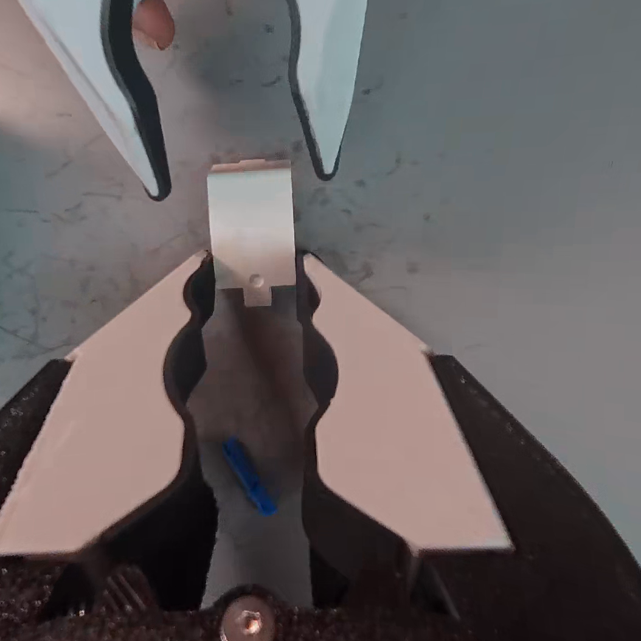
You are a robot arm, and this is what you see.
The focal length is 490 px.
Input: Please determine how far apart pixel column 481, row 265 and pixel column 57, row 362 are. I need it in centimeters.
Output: 12.2 cm
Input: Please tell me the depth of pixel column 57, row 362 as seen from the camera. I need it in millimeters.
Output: 89 mm
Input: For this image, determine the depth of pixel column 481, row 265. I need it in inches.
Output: 6.2 in
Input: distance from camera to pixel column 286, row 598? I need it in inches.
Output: 5.6 in
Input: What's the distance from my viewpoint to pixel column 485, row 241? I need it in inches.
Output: 6.2 in
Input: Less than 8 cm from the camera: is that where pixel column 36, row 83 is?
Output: no
